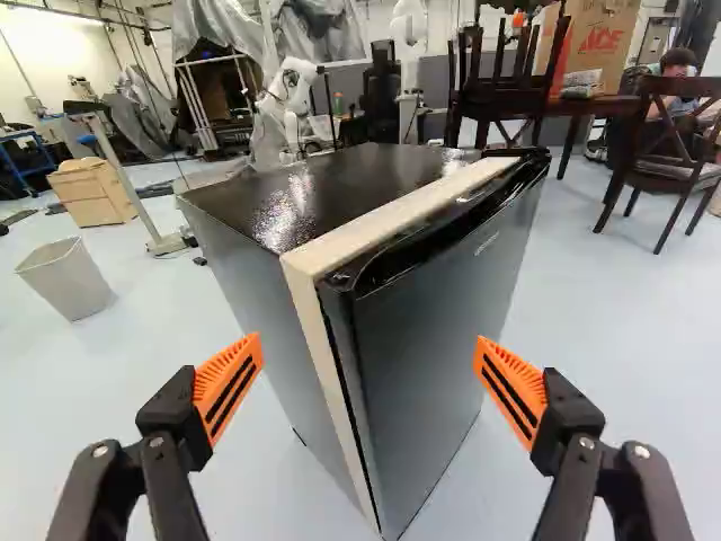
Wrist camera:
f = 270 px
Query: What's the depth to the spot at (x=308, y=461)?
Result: 0.83 meters
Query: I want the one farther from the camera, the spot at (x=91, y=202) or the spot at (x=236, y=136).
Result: the spot at (x=236, y=136)
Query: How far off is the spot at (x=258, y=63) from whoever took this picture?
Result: 4.05 meters
